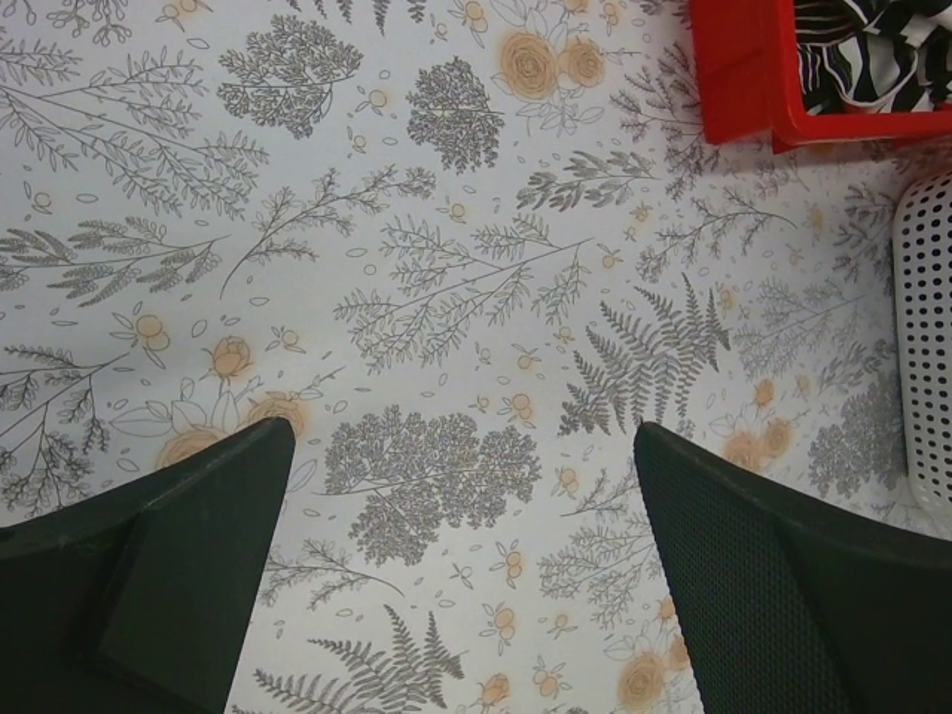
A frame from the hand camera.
side shift to align with the red bin located at x=744, y=89:
Right: 17 cm
the floral covering located at x=463, y=448 offset from fingertips along pointing direction:
10 cm
the red bin located at x=744, y=89 depth value:
36 cm
